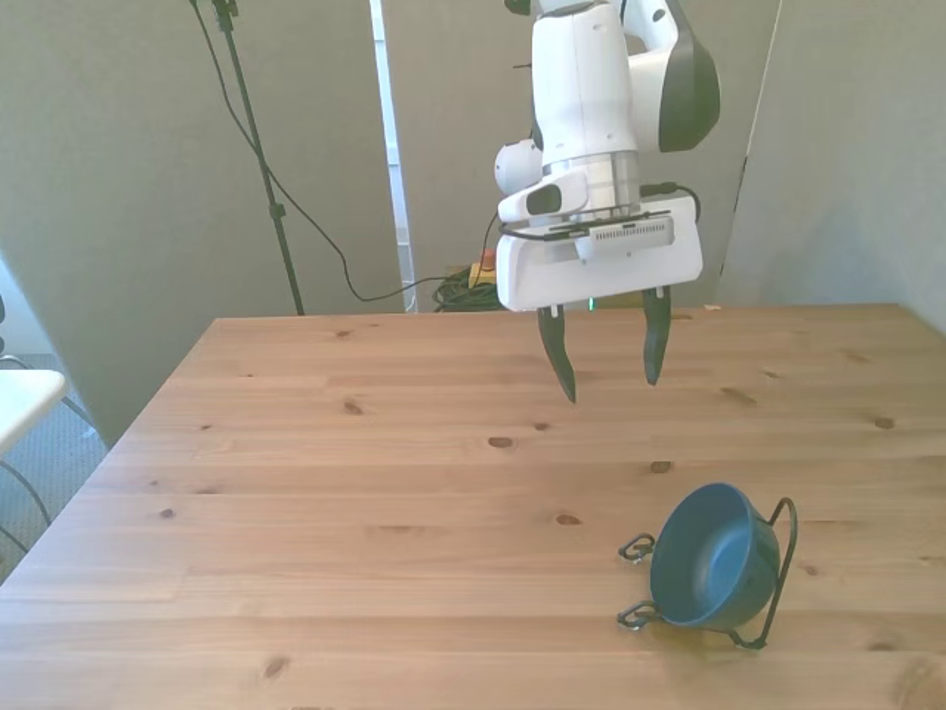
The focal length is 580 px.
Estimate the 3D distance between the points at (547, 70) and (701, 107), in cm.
16.0
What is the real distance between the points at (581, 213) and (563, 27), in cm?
15.5
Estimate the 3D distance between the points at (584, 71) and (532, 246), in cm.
15.1
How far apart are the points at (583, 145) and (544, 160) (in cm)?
4.4
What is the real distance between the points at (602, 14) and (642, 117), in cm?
10.9
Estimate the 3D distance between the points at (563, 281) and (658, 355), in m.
0.128
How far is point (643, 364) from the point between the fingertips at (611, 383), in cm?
4.2
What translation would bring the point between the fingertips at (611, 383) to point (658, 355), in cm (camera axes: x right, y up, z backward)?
4.5, 2.9, 0.9
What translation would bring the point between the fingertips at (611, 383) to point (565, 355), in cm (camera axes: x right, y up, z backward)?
-5.1, 2.9, 2.6
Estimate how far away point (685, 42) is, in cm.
57.3
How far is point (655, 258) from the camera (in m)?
0.557
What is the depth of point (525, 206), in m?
0.512
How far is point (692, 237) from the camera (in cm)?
55.9
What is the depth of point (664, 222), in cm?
55.4
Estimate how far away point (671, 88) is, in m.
0.550
